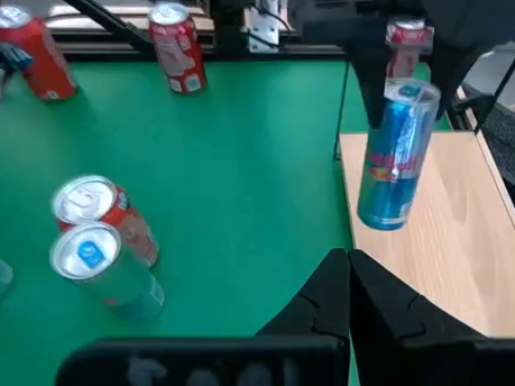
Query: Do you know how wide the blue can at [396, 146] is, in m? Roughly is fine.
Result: I'd put it at 0.05 metres.
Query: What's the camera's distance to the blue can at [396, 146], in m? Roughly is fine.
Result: The depth is 0.31 metres.
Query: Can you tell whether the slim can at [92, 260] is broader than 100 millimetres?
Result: No
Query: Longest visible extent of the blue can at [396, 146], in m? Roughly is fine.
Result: Around 0.14 metres long.
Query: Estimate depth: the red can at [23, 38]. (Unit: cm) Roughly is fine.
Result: The red can at [23, 38] sits about 48 centimetres away.
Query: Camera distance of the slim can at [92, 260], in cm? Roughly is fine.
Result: It's 29 centimetres away.
